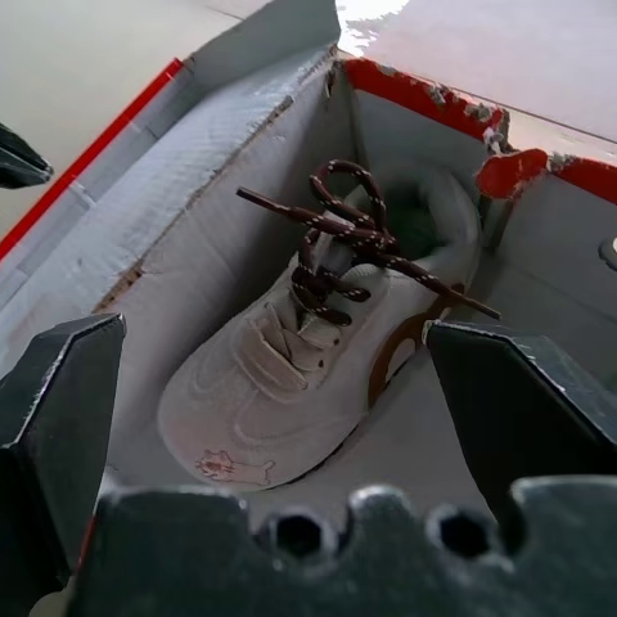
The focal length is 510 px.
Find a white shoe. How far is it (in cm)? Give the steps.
Position in the image: (273, 392)
Edge pixels: (160, 430), (453, 177)
Span in the image = sqrt((453 - 160)^2 + (430 - 177)^2) = 387 px
Actual span ≈ 14.7 cm
Distance = focal length * actual span / span in the image = 510 * 14.7 / 387 = 19.4 cm
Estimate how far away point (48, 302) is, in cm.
20.4
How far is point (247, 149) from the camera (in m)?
0.192
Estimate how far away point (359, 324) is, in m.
0.173
